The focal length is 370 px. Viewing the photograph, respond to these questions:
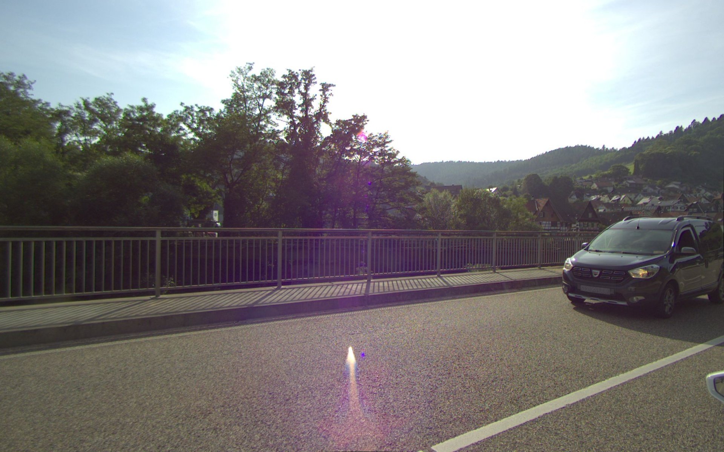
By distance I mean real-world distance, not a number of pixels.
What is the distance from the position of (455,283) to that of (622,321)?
3.28 meters

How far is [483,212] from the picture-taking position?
63524 millimetres

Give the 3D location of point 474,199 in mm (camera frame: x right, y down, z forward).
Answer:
(19479, -4956, 65998)

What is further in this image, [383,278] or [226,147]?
[226,147]

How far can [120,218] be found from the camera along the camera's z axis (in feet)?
78.7

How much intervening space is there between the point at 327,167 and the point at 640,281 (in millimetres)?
40595

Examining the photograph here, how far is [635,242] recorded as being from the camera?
9.08 meters

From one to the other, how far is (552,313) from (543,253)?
7.05 m

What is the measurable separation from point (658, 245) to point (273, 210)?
102 feet

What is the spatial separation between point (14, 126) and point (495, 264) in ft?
109

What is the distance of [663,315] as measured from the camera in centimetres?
670

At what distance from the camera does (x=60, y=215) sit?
25414 millimetres

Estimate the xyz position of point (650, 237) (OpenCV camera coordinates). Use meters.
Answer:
(6.68, 0.19, 8.67)

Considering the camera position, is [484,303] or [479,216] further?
[479,216]

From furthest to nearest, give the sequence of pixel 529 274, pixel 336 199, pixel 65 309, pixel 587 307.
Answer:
pixel 336 199 → pixel 65 309 → pixel 529 274 → pixel 587 307

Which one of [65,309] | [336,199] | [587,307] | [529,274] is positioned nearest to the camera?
[587,307]

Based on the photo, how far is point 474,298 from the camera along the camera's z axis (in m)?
7.81

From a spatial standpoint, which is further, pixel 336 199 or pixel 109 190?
pixel 336 199

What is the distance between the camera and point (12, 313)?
80.8 feet

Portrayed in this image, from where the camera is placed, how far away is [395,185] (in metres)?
41.1

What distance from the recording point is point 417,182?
4809 cm

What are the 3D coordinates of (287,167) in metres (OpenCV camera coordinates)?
(-7.73, -5.87, 36.99)

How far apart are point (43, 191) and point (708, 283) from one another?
32249 millimetres
